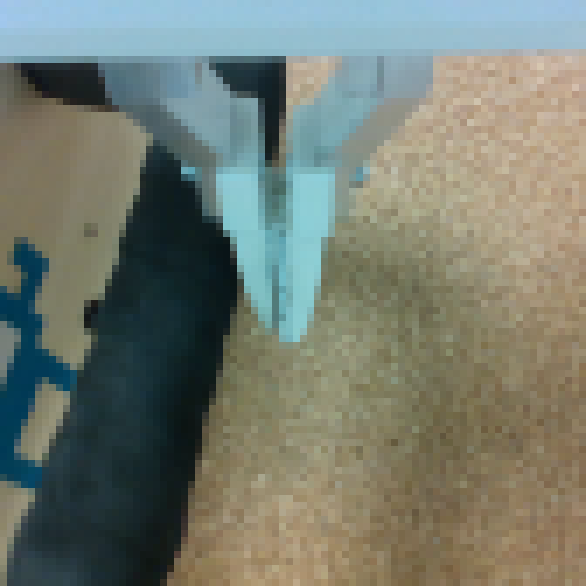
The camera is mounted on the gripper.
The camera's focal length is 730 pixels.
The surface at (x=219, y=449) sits 31.3 cm from the camera.
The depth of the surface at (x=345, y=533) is 28.7 cm.
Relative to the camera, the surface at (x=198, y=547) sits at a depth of 29.8 cm.
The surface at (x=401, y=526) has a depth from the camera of 28.4 cm.
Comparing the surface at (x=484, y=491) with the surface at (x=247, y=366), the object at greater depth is the surface at (x=247, y=366).
